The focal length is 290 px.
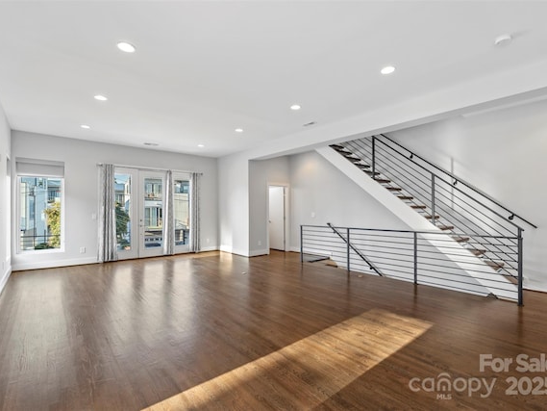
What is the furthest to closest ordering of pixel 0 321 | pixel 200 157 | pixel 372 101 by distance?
pixel 200 157 > pixel 372 101 > pixel 0 321

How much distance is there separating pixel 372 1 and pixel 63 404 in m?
3.67

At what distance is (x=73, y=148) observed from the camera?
6648mm

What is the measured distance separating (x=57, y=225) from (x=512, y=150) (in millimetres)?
9207

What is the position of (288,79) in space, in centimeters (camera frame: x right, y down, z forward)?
(19, -157, 365)

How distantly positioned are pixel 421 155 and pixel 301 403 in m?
5.72

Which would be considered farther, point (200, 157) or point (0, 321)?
point (200, 157)

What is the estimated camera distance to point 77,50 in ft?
9.61

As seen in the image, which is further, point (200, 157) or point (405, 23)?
point (200, 157)

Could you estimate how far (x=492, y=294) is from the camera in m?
4.43

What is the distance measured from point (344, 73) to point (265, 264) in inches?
179

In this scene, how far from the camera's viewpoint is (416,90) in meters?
4.01

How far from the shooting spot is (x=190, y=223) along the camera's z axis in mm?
8425

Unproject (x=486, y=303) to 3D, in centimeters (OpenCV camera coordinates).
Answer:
(290, 133, 400)

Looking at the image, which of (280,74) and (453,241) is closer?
(280,74)

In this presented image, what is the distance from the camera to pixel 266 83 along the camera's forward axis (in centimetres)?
375

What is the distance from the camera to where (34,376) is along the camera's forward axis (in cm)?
227

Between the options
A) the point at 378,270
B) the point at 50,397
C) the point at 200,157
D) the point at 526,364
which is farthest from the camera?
the point at 200,157

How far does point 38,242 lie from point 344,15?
291 inches

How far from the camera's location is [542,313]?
3670mm

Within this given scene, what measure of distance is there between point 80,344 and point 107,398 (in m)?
1.11

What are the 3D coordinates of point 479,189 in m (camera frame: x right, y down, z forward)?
(3.76, -0.30, 5.38)

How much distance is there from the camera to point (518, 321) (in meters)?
3.39
